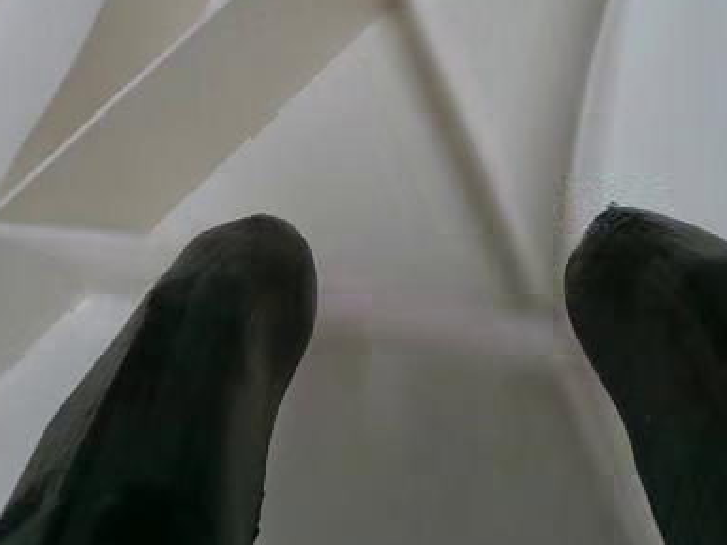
* **lens-to-pixel x=38, y=459 distance (cm):** 7
* **depth reading for pixel x=456, y=231 (cm):** 15
* **camera-to-pixel x=669, y=283 distance (cm):** 7
* **lens-to-pixel x=726, y=419 distance (cm):** 7
* **pixel x=82, y=445 depth value (cm):** 6
* **pixel x=257, y=462 camera distance (cm):** 8
